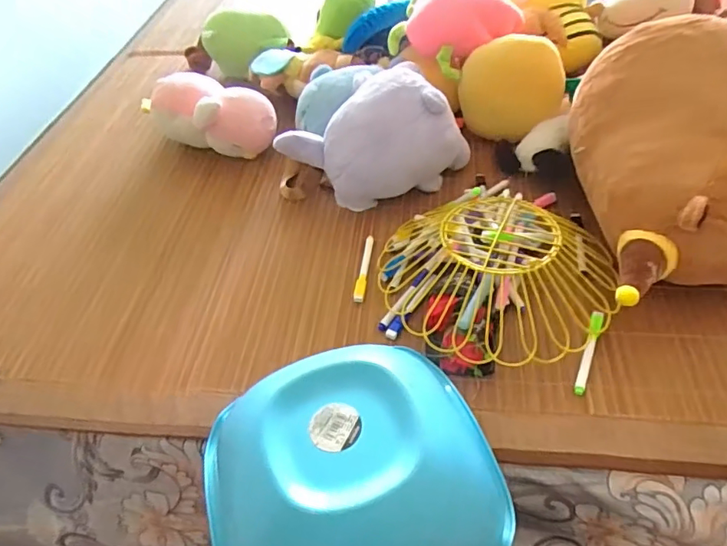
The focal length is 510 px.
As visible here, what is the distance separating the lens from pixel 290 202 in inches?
31.02

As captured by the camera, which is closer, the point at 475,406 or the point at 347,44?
the point at 475,406

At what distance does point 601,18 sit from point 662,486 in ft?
2.555

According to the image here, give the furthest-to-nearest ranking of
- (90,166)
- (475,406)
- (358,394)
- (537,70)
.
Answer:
(90,166) > (537,70) > (475,406) > (358,394)

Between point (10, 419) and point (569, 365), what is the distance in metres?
0.621

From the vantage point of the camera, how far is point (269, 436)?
16.72 inches

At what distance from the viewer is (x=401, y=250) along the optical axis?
2.213 ft

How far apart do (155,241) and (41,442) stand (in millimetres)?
308

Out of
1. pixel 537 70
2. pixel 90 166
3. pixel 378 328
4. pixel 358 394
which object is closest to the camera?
pixel 358 394

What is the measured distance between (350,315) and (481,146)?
397mm

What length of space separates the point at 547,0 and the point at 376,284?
24.07 inches

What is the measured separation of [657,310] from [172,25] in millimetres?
1250

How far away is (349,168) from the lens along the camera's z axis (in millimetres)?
696

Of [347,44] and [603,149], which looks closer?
[603,149]

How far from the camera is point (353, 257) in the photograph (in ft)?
2.284

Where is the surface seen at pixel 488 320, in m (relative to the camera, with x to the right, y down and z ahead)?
(0.137, 0.052, 0.561)

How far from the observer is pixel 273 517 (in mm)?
431

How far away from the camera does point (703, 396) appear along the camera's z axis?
0.528 meters

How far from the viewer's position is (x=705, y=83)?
546 mm

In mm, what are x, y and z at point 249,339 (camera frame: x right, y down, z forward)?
(-138, 80, 622)

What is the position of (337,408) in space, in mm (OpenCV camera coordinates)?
(-23, 118, 446)

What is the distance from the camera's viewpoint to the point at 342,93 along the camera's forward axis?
31.25 inches

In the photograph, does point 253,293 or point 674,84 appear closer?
point 674,84
